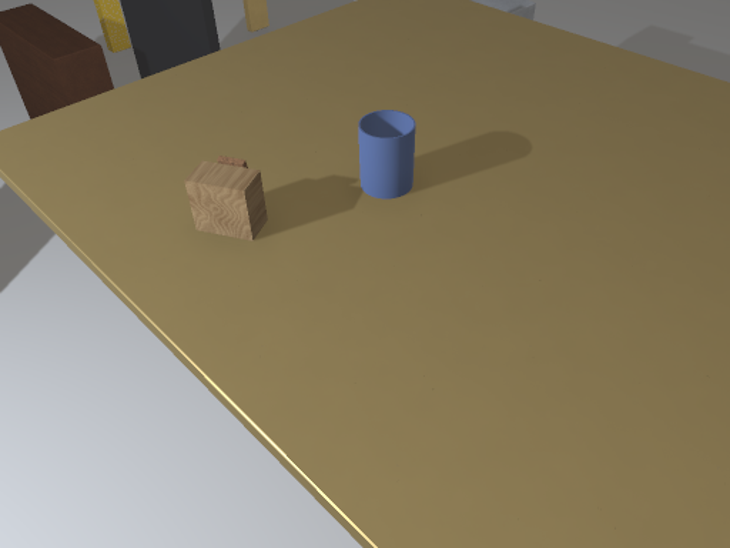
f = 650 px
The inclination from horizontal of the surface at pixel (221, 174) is 0 deg.
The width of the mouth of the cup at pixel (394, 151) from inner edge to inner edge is 0.084 m.
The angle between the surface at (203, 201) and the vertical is 0 deg.
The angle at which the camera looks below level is 42 deg.
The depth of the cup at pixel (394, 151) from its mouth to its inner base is 0.109 m.
